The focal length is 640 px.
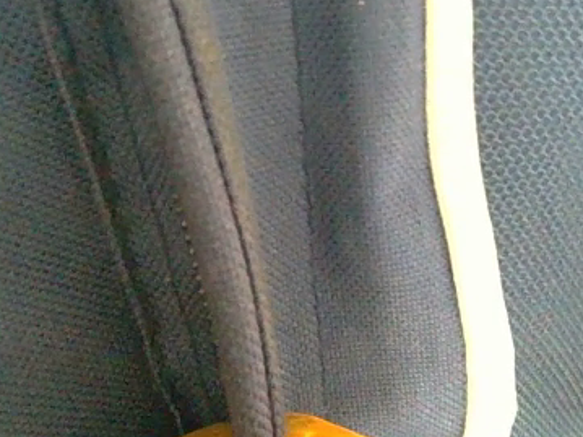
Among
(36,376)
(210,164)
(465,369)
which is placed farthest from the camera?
(465,369)

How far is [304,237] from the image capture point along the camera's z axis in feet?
0.319

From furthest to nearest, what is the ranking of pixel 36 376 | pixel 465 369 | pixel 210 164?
pixel 465 369
pixel 36 376
pixel 210 164

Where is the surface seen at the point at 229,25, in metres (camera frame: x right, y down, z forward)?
(-0.008, -0.024, 0.077)

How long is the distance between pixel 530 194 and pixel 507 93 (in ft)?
0.063

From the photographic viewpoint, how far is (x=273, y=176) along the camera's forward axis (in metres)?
0.090

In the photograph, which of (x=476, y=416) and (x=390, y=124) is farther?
(x=476, y=416)

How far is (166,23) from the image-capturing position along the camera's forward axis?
63mm

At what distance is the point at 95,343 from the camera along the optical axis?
0.089 meters

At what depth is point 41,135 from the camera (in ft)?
0.251

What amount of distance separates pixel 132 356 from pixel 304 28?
5.3cm

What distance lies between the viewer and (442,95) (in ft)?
0.315

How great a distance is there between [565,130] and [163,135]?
2.79 inches

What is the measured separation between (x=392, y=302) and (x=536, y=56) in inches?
1.74

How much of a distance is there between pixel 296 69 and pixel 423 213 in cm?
3.2

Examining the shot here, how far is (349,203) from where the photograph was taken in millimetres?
96

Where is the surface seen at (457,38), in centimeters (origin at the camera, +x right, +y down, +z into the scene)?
(2.4, -2.6, 9.3)

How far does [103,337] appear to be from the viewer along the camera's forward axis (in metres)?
0.089

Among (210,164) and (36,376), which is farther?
(36,376)

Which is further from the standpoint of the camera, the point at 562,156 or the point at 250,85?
the point at 562,156

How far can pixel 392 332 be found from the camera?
0.107 meters

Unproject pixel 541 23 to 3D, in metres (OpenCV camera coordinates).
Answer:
(0.037, -0.029, 0.096)
